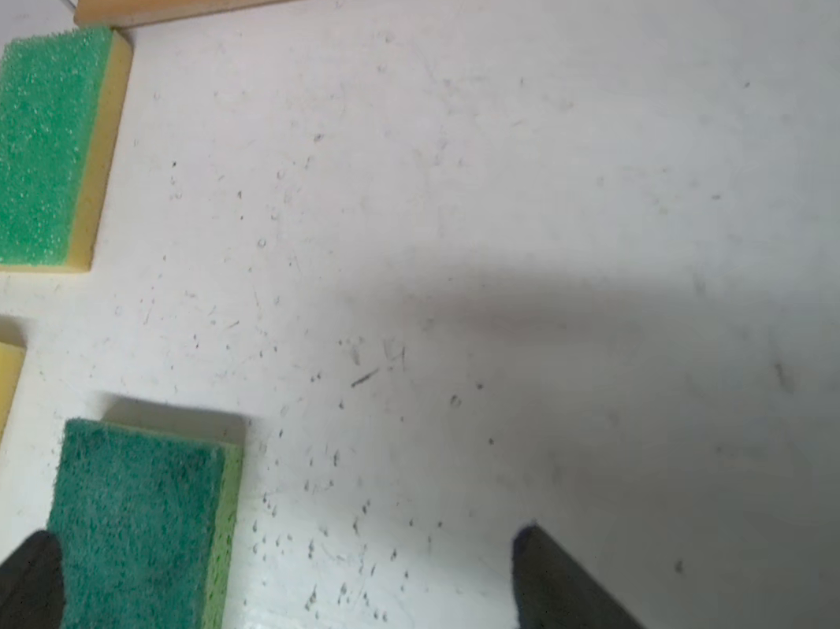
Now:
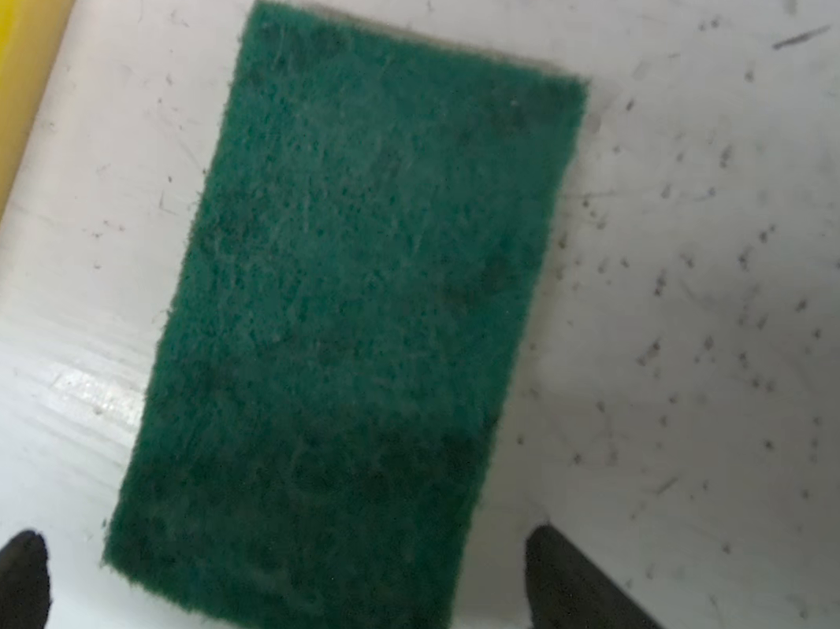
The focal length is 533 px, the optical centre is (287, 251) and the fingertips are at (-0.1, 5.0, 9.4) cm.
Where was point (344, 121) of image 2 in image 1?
[105, 483]
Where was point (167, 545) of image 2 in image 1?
out of view
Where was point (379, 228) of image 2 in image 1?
[122, 546]
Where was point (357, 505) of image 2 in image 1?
out of view
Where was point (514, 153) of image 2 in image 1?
[182, 493]
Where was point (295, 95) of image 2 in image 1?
[83, 471]
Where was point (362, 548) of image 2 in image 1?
out of view
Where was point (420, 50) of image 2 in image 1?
[138, 438]
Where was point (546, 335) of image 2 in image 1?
[252, 593]
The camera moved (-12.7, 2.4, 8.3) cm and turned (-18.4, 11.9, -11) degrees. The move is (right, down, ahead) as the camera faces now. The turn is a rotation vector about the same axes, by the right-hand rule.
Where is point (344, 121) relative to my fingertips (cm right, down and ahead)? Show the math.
In image 1: (105, 483)
Lens distortion: small
Without the rotation = (105, 483) rotated by (18.4, -11.9, 11) degrees = (-38, 263)
Disparity in x = -38 - 344 = -382 px
Pixels from centre = -38 - 287 = -325 px
Depth = (focal length * move right - pixels from centre * move ahead) / disparity = (533 * (-12.7) - (-325) * 8.3) / (-382) = (-6769.1 - (-2697.5)) / (-382) = -4071.6 / (-382) = 10.7 cm
Right of the camera ≈ 1.2 cm
Down from the camera ≈ -2.4 cm
From the fingertips = (right, down, depth) - fingertips = (1.2, -2.4, 10.7) - (-0.1, 5.0, 9.4) = (1.3, -7.4, 1.3) cm
Between the fingers? no
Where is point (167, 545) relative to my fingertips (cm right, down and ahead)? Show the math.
In image 1: out of view, so can't triangulate
Estimated depth ≈ 10.9 cm
Right of the camera ≈ -2.5 cm
Down from the camera ≈ 5.7 cm
From the fingertips = (right, down, depth) - fingertips = (-2.5, 5.7, 10.9) - (-0.1, 5.0, 9.4) = (-2.4, 0.7, 1.5) cm
Between the fingers? maybe
